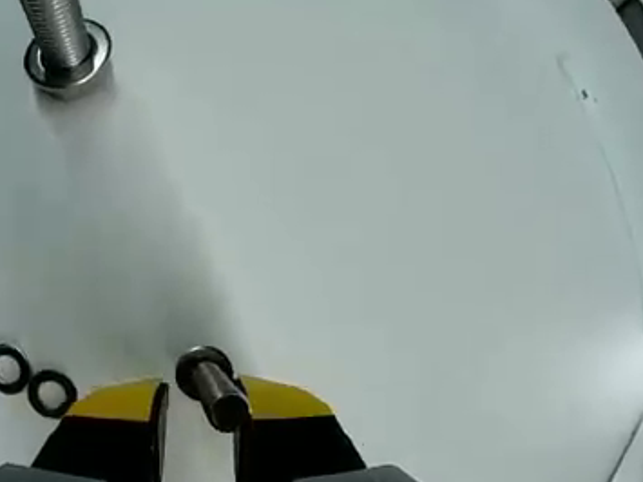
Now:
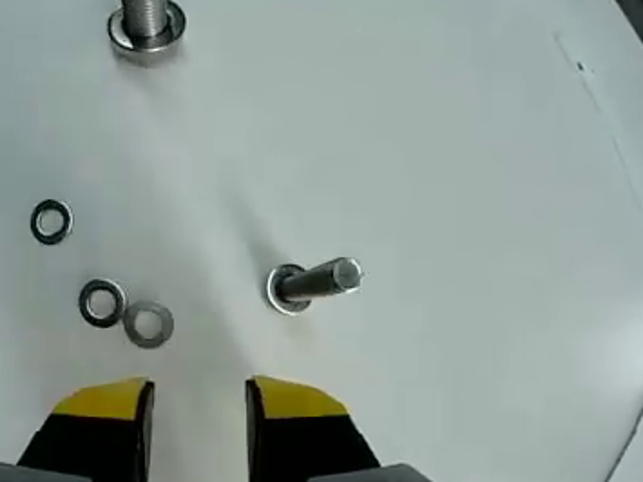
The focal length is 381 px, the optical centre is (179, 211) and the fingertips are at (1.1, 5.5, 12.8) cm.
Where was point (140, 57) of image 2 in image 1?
[57, 91]
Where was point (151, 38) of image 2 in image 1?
[72, 69]
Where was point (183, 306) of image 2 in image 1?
[85, 364]
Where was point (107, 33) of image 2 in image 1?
[24, 64]
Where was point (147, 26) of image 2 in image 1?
[66, 56]
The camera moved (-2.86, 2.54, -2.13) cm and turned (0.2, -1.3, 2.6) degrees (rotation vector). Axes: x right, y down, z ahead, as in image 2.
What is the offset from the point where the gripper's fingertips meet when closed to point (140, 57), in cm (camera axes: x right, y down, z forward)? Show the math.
Same point in image 1: (57, 91)
Lens distortion: small
With the camera's turn undone = (57, 91) rotated by (-0.2, 1.3, -2.6) degrees = (61, 99)
Parallax in x = 61 - 140 = -79 px
Pixels from centre = 61 - 179 = -118 px
Depth = (focal length * move right - pixels from centre * move ahead) / parallax = (381 * (-2.86) - (-118) * (-2.13)) / (-79) = (-1089.66 - 251.34) / (-79) = -1341 / (-79) = 17.0 cm
Right of the camera: about -1.9 cm
Down from the camera: about -7.3 cm
Offset = (right, down, depth) - fingertips = (-1.9, -7.3, 17.0) - (1.1, 5.5, 12.8) = (-3.0, -12.8, 4.2) cm
Between the fingers? no
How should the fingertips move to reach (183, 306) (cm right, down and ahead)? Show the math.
Same point in image 1: (85, 364)
Lens distortion: too large to triangulate
Depth by eye: about 14.8 cm
Right of the camera = (x - centre x) * depth / focal length = (183 - 179) * 14.8 / 381 = 0.2 cm
Down from the camera = (y - centre y) * depth / focal length = (306 - 211) * 14.8 / 381 = 3.7 cm
Offset = (right, down, depth) - fingertips = (0.2, 3.7, 14.8) - (1.1, 5.5, 12.8) = (-0.9, -1.8, 2.0) cm
Between the fingers? no
